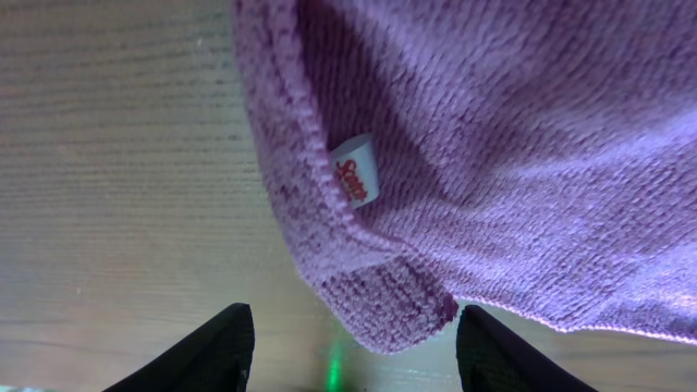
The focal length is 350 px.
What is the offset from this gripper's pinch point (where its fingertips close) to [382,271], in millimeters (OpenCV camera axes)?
(9, -15, -6)

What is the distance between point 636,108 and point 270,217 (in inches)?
3.95

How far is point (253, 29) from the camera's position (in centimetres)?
6.5

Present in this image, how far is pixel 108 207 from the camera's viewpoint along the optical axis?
124 mm

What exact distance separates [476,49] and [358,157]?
0.034m

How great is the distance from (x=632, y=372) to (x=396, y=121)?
224 millimetres

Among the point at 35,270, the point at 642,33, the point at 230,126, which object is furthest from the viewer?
the point at 35,270

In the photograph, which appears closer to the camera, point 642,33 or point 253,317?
point 642,33

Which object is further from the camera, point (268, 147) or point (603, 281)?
point (603, 281)

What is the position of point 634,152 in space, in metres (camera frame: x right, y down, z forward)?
(0.064, -0.010, 0.079)

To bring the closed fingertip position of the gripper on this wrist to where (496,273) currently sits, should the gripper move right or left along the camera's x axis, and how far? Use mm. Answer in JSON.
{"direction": "right", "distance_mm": 51}

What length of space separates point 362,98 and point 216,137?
0.139 feet

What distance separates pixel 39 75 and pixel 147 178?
0.036m

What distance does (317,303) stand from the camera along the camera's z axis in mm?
169

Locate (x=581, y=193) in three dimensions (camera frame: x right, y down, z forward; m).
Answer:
(0.060, -0.001, 0.091)

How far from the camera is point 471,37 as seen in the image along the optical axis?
0.213 ft

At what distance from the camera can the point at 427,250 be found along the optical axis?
117mm

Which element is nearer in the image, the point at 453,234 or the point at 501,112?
the point at 501,112

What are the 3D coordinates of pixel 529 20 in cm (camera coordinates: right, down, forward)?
(3.2, -3.1, 6.2)

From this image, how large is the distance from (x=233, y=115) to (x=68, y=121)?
48 mm

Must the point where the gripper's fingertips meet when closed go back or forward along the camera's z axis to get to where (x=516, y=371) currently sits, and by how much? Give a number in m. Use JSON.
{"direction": "back", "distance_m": 0.033}

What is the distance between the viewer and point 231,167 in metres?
0.102

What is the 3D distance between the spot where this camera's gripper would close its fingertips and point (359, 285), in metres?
0.011

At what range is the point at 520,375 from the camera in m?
0.061

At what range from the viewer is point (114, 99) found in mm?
87

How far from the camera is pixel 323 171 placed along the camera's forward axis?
75mm

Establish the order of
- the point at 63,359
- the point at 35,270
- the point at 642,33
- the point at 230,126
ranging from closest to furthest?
the point at 642,33, the point at 230,126, the point at 35,270, the point at 63,359
